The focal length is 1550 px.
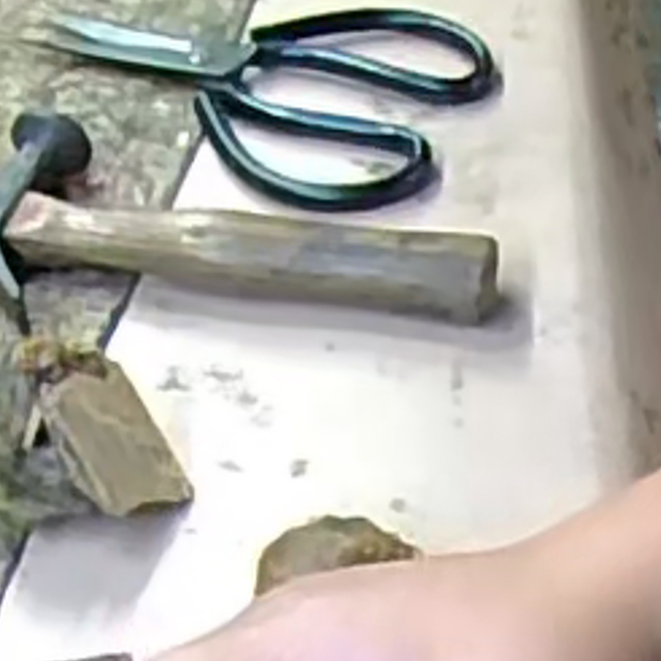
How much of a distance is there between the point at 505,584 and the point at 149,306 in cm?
28.2

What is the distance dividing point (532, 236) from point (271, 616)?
29.4 centimetres

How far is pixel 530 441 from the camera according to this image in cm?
50.5

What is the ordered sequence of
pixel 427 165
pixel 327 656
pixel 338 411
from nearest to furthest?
pixel 327 656 → pixel 338 411 → pixel 427 165

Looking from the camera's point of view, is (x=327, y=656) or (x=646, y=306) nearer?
(x=327, y=656)

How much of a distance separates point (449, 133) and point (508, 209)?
0.162 feet

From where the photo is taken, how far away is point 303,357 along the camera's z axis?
54.5 centimetres

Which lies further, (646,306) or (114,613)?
(646,306)

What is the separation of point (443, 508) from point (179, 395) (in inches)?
4.13

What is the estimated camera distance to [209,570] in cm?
48.5

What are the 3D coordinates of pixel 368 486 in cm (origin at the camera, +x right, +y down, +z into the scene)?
(1.2, 5.0, 50.1)

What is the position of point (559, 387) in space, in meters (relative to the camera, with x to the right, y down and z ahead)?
(0.077, 0.019, 0.520)

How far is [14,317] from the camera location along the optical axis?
0.56 m

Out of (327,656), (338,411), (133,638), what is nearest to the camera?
(327,656)

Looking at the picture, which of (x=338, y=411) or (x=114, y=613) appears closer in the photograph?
(x=114, y=613)

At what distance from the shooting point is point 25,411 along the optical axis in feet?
1.51

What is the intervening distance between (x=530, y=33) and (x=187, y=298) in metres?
0.21

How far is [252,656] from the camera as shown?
31.1 cm

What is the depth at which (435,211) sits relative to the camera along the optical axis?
23.07 inches

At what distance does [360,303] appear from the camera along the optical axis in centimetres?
54.9

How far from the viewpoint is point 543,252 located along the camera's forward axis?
571 mm

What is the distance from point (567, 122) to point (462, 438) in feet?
0.60

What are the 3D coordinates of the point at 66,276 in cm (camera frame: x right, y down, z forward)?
(-9.8, -2.0, 57.1)
